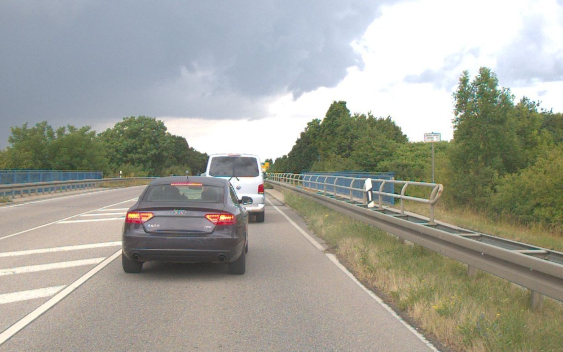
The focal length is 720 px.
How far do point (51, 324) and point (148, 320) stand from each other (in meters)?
0.97

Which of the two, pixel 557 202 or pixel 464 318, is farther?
pixel 557 202

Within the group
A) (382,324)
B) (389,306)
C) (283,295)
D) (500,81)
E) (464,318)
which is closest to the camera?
(464,318)

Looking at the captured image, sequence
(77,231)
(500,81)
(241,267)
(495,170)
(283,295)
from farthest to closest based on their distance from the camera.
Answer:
1. (500,81)
2. (495,170)
3. (77,231)
4. (241,267)
5. (283,295)

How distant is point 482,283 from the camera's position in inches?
335

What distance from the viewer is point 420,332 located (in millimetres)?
7087

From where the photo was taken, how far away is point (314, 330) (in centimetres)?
705

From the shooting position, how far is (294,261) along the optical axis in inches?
493

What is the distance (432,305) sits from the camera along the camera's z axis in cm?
768

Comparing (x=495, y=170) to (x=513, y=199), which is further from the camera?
(x=495, y=170)

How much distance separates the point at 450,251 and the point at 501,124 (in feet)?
55.6

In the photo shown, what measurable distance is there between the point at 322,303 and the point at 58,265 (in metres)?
4.97

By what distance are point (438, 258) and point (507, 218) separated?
10.6 meters

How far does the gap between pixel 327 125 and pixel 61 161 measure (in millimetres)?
23853

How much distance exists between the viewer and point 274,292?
928 cm

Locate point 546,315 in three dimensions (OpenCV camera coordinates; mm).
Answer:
(2563, 1288, 7197)

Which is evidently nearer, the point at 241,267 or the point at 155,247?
the point at 155,247

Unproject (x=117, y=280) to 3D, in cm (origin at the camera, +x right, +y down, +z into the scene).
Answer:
(-228, 138, 999)

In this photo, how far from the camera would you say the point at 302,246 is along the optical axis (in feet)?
48.8

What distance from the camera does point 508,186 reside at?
2050 centimetres

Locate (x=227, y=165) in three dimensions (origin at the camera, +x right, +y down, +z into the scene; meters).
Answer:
(-1.55, -0.30, 20.79)

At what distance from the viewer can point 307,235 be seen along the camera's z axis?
17.6 meters

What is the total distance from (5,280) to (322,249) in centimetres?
652
